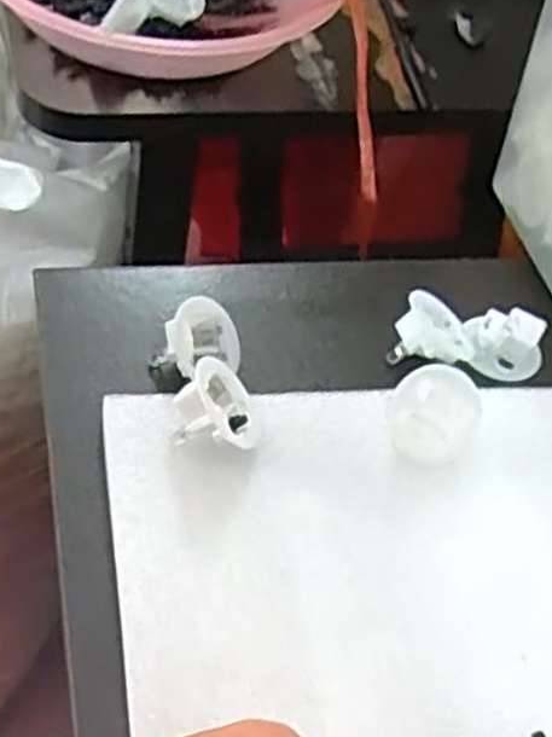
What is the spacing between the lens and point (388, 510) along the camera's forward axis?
29.5 centimetres

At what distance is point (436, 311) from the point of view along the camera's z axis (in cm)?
35.5

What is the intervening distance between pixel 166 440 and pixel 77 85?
24.5 centimetres

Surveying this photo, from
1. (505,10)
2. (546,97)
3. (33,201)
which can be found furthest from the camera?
(505,10)

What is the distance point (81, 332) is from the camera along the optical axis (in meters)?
0.335

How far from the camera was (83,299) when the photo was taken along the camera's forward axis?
0.343 m

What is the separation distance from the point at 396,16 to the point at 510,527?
0.314 m

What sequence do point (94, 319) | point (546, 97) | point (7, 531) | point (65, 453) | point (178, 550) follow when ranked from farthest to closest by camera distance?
point (7, 531) → point (546, 97) → point (94, 319) → point (65, 453) → point (178, 550)

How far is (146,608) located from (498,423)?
14.6cm

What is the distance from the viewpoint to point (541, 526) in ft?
0.985

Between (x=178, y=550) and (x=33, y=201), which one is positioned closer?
(x=178, y=550)

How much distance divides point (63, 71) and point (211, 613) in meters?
0.307

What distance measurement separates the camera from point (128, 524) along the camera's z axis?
0.271 meters

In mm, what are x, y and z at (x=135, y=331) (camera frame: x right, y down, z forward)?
(-54, -14, 337)

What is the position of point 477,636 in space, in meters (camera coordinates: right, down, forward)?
(0.061, 0.082, 0.268)

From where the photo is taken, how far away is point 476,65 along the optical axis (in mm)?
538

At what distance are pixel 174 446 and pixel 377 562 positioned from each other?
7.7 centimetres

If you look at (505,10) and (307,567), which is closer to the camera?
(307,567)

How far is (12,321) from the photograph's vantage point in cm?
48.2

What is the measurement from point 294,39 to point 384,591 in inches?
11.90

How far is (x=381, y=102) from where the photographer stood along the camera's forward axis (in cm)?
47.3

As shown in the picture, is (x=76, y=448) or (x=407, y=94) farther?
(x=407, y=94)

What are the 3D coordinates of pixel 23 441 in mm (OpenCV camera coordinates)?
(-169, 49, 571)
